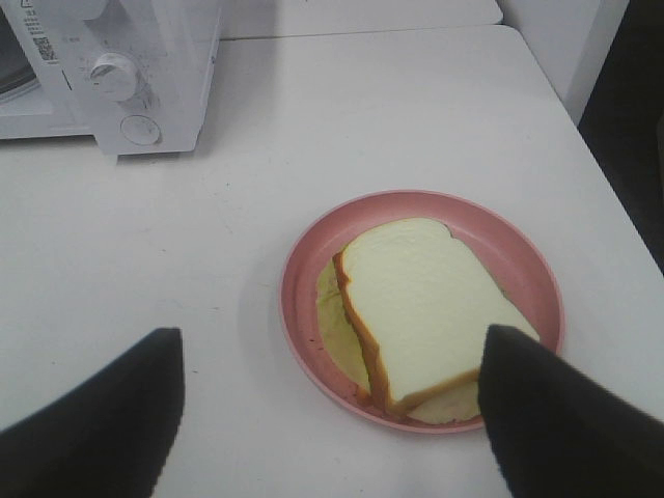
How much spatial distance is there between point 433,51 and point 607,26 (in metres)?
0.206

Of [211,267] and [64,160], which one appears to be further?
[64,160]

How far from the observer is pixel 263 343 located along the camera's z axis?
397 mm

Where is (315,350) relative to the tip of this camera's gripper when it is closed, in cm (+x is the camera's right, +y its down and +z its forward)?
(-1.2, 5.9, 26.4)

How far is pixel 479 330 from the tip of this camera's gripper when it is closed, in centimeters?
24.1

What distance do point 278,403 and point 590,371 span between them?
0.224 meters

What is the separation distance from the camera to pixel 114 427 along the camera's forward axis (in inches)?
3.32

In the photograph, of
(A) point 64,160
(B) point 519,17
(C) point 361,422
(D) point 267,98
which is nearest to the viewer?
(C) point 361,422

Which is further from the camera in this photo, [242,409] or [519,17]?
[519,17]

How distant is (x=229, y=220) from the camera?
483 mm

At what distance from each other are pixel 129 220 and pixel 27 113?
0.439 ft

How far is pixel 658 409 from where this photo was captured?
0.356 metres

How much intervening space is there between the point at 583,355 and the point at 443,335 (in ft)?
0.403

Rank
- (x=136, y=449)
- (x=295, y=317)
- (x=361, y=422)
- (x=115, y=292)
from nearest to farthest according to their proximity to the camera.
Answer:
1. (x=136, y=449)
2. (x=361, y=422)
3. (x=295, y=317)
4. (x=115, y=292)

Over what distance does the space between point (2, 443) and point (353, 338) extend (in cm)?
30.2

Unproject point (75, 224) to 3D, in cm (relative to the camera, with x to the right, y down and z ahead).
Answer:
(-23.9, -0.4, 48.6)

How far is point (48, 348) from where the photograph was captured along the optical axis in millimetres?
403

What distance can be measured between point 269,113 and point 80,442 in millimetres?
541

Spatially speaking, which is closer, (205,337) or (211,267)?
(205,337)

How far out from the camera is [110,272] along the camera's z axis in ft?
1.472

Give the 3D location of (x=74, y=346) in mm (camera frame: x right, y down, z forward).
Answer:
(-199, 90, 402)

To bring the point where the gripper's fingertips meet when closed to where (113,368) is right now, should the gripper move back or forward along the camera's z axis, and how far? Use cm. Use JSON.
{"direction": "back", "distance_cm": 2.6}

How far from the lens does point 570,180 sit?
0.504 meters

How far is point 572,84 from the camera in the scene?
0.568m

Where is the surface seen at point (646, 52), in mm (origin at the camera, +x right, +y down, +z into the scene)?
(1147, -644, 1906)

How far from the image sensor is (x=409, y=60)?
65.0 centimetres

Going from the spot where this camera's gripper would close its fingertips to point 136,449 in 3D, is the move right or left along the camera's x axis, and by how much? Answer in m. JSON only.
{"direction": "left", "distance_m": 0.035}
